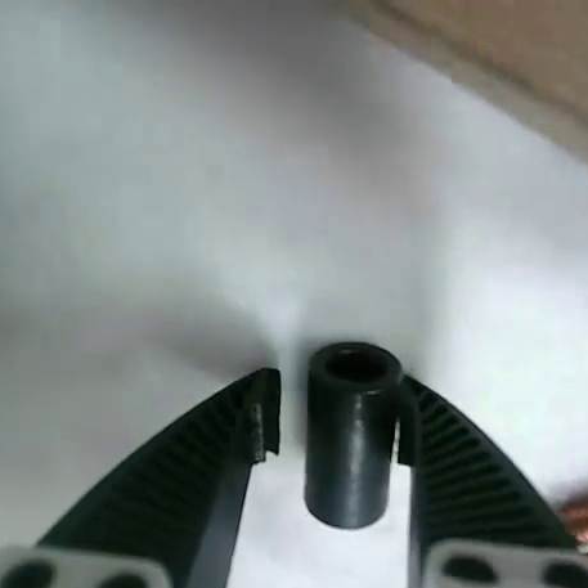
Tell me if the upright sleeve near [351, 438] is wider than 50mm.
no

When you look at this picture and think about how far things are from the camera, which would you say is nearer, the upright sleeve near [351, 438] or the cardboard box near [539, 64]?
the cardboard box

